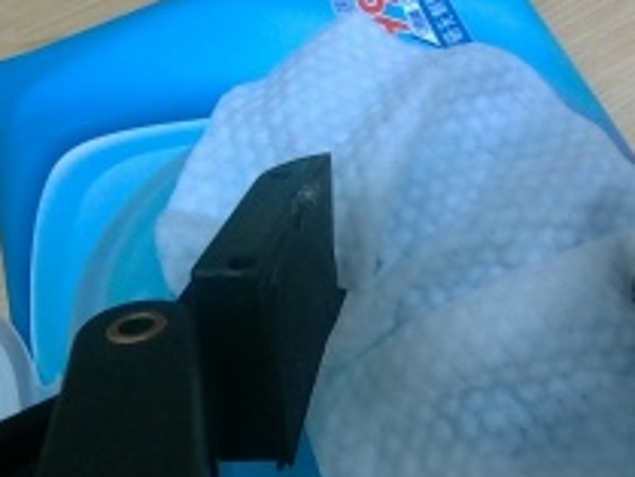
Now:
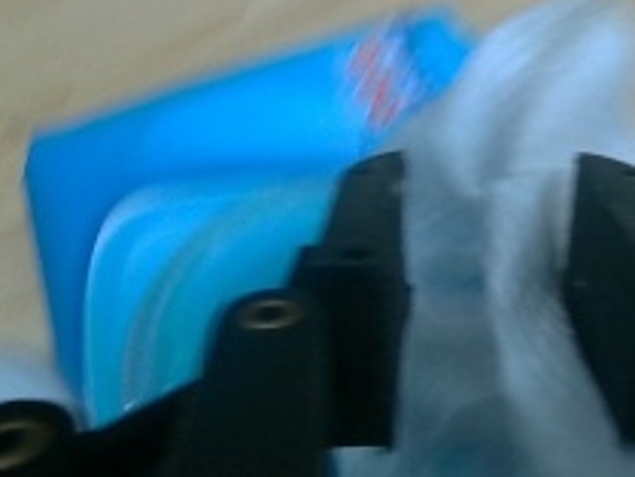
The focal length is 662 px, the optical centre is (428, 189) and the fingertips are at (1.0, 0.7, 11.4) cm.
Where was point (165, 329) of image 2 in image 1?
[118, 281]
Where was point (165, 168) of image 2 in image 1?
[118, 103]
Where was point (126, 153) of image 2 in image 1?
[76, 86]
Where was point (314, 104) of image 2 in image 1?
[297, 20]
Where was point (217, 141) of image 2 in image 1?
[181, 68]
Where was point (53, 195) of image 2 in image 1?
[5, 132]
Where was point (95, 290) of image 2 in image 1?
[42, 241]
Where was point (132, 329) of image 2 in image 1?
[81, 282]
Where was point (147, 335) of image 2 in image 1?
[98, 288]
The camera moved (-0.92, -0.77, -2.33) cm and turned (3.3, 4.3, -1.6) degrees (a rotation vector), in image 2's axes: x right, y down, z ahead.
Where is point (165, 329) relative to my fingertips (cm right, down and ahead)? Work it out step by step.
Match in image 1: (118, 281)
Lens distortion: small
With the camera's turn undone = (118, 281) rotated by (-3.3, -4.3, 1.6) degrees = (49, 315)
Shift in x = 49 − 165 = -116 px
Pixels from centre = 49 − 428 = -379 px
Depth = (focal length × move right − pixels from centre × move ahead) / shift = (662 × (-0.92) − (-379) × (-2.33)) / (-116) = (-609.04 − 883.07) / (-116) = -1492.11 / (-116) = 12.9 cm
Right of the camera = (x − centre x) × depth / focal length = (165 − 428) × 12.9 / 662 = -5.1 cm
Down from the camera = (y − centre y) × depth / focal length = (329 − 189) × 12.9 / 662 = 2.7 cm
Offset = (right, down, depth) − fingertips = (-5.1, 2.7, 12.9) − (1.0, 0.7, 11.4) = (-6.1, 2.0, 1.5) cm
Between the fingers? no
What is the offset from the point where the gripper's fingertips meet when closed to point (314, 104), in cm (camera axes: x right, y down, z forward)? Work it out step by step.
Match in image 1: (297, 20)
Lens distortion: small
With the camera's turn undone = (297, 20) rotated by (-3.3, -4.3, 1.6) degrees = (251, 53)
Shift in x = 251 − 314 = -63 px
Pixels from centre = 251 − 428 = -177 px
Depth = (focal length × move right − pixels from centre × move ahead) / shift = (662 × (-0.92) − (-177) × (-2.33)) / (-63) = (-609.04 − 412.41) / (-63) = -1021.45 / (-63) = 16.2 cm
Right of the camera = (x − centre x) × depth / focal length = (314 − 428) × 16.2 / 662 = -2.8 cm
Down from the camera = (y − centre y) × depth / focal length = (104 − 189) × 16.2 / 662 = -2.1 cm
Offset = (right, down, depth) − fingertips = (-2.8, -2.1, 16.2) − (1.0, 0.7, 11.4) = (-3.8, -2.8, 4.8) cm
Between the fingers? no
